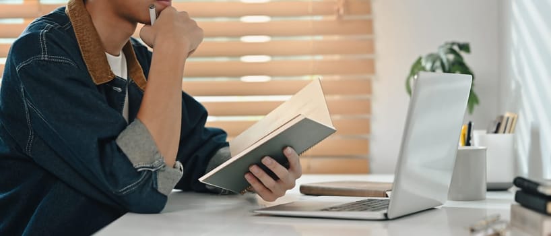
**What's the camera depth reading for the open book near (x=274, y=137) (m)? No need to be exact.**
The open book near (x=274, y=137) sits about 1.5 m away.

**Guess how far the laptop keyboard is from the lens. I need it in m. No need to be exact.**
Estimated at 1.5 m.

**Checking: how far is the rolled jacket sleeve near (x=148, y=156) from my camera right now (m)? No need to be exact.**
Estimated at 1.6 m.

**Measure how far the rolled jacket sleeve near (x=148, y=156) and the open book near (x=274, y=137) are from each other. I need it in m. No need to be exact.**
It's about 0.2 m.

